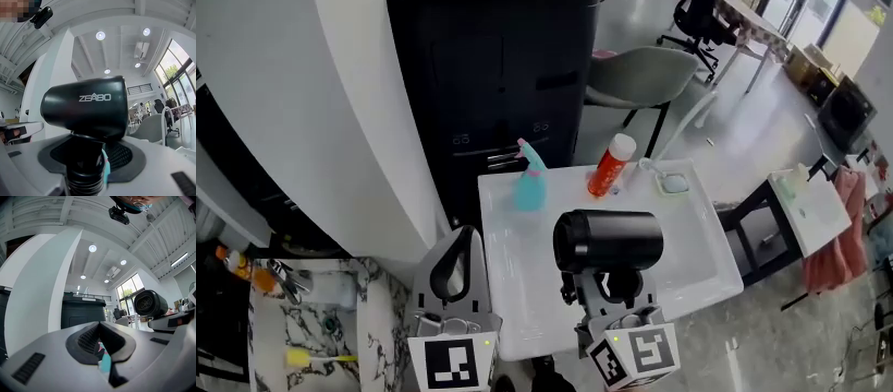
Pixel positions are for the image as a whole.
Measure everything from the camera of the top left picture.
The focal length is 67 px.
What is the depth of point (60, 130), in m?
0.388
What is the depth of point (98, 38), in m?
2.847
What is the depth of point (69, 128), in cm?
9.3
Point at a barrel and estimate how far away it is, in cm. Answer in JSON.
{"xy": [86, 107], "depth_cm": 7.8}
